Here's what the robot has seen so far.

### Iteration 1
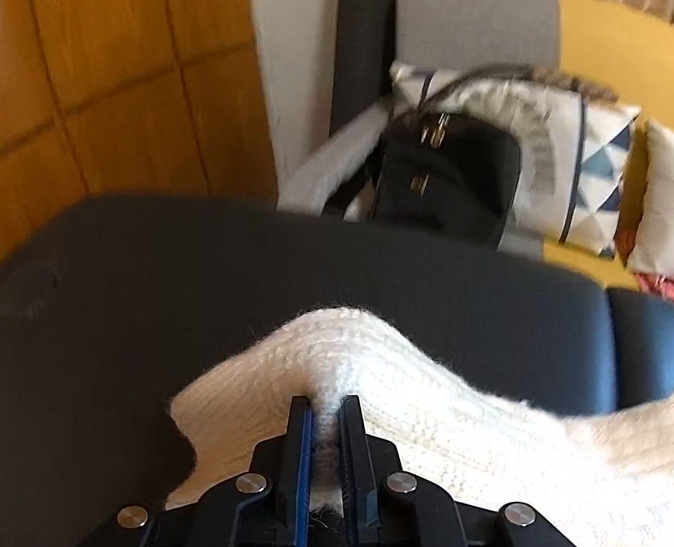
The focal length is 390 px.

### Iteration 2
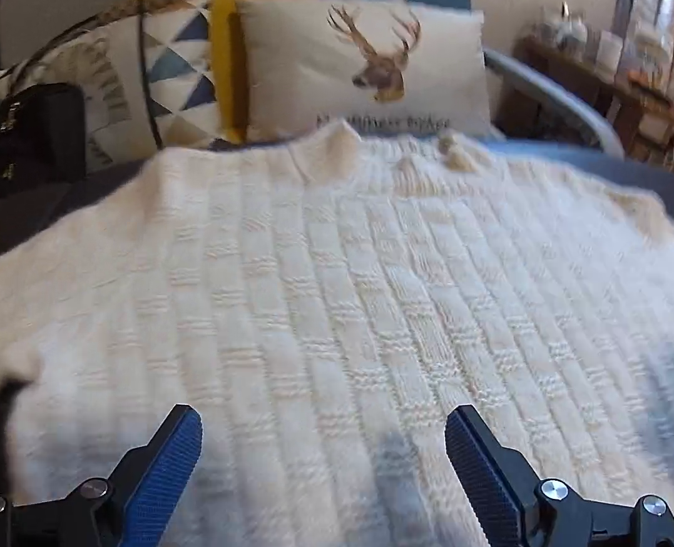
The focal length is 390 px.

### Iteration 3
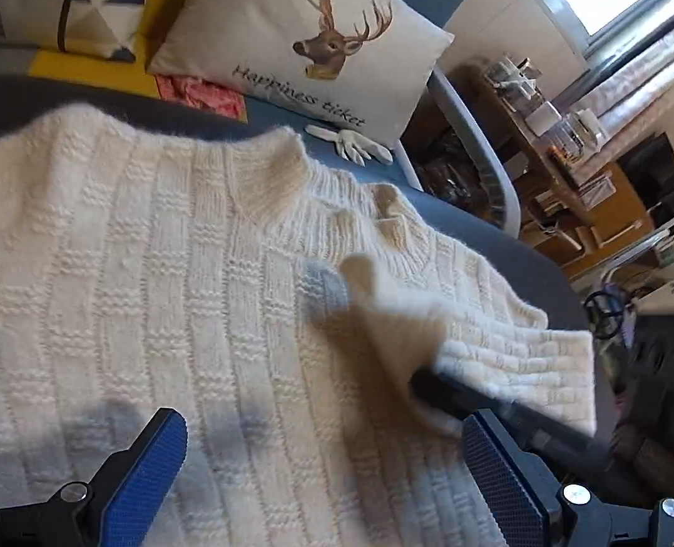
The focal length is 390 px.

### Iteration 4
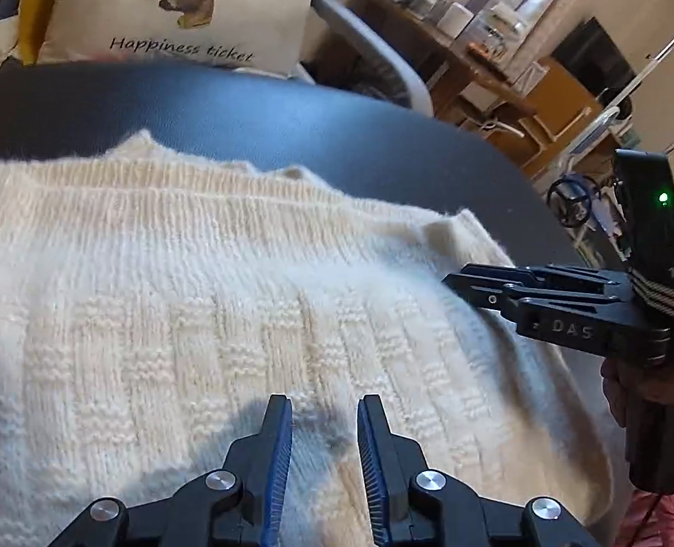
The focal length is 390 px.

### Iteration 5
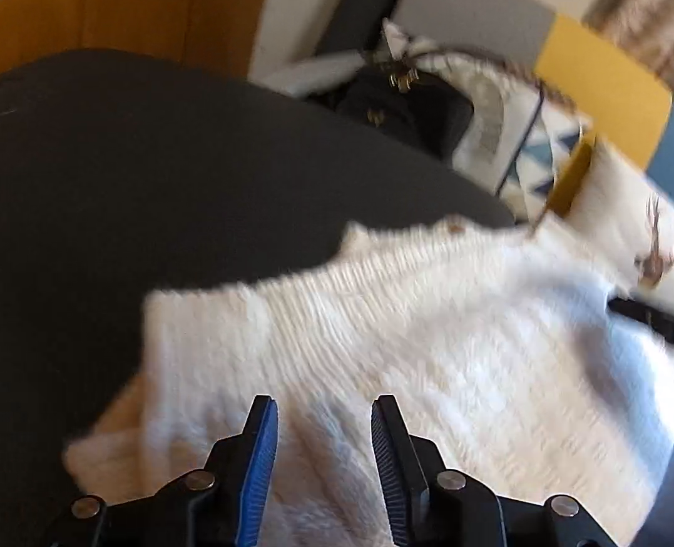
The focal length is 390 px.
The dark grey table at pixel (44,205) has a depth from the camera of 25.6 cm.
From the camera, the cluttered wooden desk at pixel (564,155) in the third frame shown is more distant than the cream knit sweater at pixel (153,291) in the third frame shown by 96.6 cm.
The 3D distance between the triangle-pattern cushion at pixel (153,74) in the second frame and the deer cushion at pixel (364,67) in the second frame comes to 37.7 cm.
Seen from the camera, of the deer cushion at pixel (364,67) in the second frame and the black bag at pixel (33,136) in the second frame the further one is the deer cushion.
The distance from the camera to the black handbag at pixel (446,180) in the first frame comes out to 62.7 cm.
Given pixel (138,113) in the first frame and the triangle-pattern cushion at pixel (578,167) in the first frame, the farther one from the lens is pixel (138,113) in the first frame.
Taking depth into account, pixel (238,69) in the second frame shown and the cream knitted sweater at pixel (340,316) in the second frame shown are 72.1 cm apart.
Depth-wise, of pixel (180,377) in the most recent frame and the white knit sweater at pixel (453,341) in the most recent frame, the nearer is pixel (180,377) in the most recent frame.
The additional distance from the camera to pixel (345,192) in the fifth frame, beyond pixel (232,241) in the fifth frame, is 8.6 cm.
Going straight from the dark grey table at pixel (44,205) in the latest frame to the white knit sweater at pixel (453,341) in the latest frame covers 33.5 cm.
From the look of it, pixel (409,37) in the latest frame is 77.5 cm from the camera.
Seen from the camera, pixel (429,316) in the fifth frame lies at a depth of 22.1 cm.
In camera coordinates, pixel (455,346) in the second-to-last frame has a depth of 20.0 cm.
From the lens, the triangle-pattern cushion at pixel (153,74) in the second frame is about 55.4 cm away.
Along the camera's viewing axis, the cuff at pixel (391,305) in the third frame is 19.3 cm out.
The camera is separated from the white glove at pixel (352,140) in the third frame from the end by 70.4 cm.
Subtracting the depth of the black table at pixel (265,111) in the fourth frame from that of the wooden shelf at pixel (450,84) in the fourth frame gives 64.5 cm.
